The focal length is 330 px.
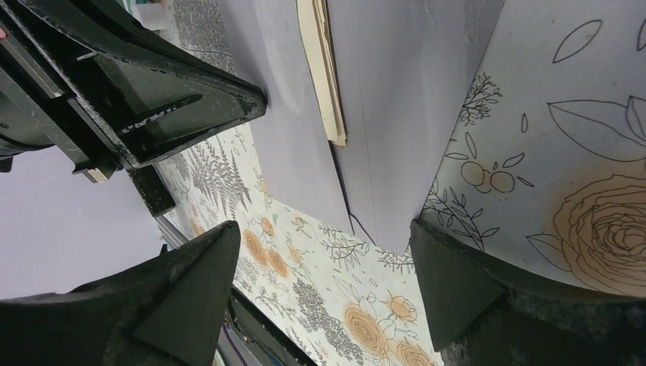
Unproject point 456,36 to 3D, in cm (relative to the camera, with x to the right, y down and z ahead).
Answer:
(4.2, -4.8, 10.5)

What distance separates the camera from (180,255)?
10.0 cm

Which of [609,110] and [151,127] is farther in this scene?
[151,127]

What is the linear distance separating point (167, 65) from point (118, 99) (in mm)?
35

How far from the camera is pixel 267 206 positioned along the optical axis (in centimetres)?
26.7

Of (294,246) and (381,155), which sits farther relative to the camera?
(294,246)

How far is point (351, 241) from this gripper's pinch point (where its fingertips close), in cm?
5.2

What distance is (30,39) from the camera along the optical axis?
0.144m

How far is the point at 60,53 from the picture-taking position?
15.1 centimetres

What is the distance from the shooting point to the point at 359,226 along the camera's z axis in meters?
0.184

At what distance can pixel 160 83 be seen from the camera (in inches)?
6.80

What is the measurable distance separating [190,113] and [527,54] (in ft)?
0.537

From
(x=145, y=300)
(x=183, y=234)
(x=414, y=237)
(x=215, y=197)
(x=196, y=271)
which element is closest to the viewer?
(x=145, y=300)

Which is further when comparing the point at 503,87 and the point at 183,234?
the point at 183,234

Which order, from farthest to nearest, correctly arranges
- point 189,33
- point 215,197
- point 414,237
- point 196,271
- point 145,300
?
1. point 215,197
2. point 189,33
3. point 414,237
4. point 196,271
5. point 145,300

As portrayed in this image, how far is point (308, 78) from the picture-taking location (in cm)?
16.7

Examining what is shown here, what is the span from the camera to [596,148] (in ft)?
0.293

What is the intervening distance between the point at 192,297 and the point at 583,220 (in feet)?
0.394

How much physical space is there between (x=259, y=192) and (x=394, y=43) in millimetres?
176

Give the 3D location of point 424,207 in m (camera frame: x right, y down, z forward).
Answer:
(0.043, 0.009, 0.144)

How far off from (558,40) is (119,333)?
124mm

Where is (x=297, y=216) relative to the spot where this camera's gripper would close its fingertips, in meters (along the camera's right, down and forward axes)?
(-0.020, 0.003, 0.087)

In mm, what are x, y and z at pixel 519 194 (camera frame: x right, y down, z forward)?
(65, 3, 110)

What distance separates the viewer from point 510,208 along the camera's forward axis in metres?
0.114

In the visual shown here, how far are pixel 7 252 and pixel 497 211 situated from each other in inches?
33.75

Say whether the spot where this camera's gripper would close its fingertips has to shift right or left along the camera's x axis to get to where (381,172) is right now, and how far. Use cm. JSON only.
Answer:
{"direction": "right", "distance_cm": 2.7}

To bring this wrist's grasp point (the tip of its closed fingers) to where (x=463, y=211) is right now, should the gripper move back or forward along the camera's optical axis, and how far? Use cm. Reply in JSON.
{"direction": "back", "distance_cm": 2.0}
